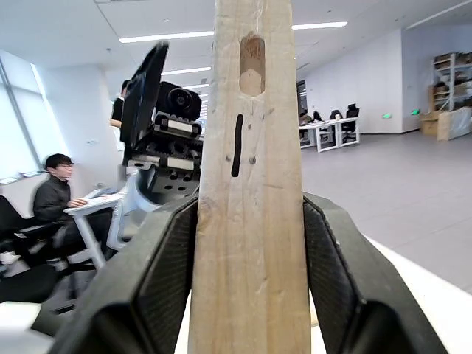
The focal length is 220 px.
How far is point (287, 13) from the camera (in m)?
0.099
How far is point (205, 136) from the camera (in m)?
0.088
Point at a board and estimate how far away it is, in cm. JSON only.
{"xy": [249, 307], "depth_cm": 7.3}
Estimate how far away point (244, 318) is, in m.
0.072
